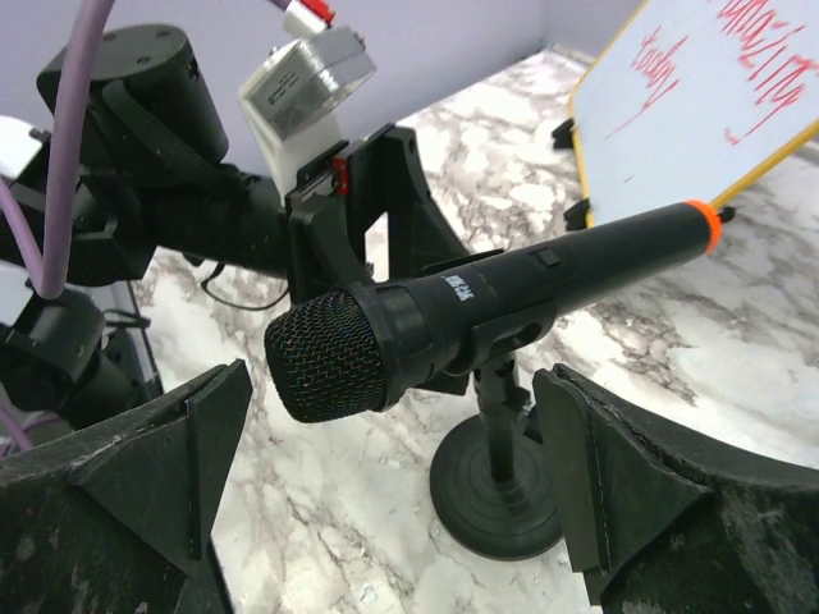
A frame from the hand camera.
- Which side would I find the round-based mic holder at (x=490, y=479) on relative to my fingers, left or right?
- Right.
- You're trying to reach the wood-framed whiteboard at (x=700, y=95). Move left or right?
- Right.
- How far laterally do the gripper fingers have to travel to be aligned with the microphone at (x=348, y=351)?
- 1.6 centimeters to the left.
- Tell me how much farther the gripper must advance to line up with the microphone at (x=348, y=351).
- Around 1.6 centimeters.
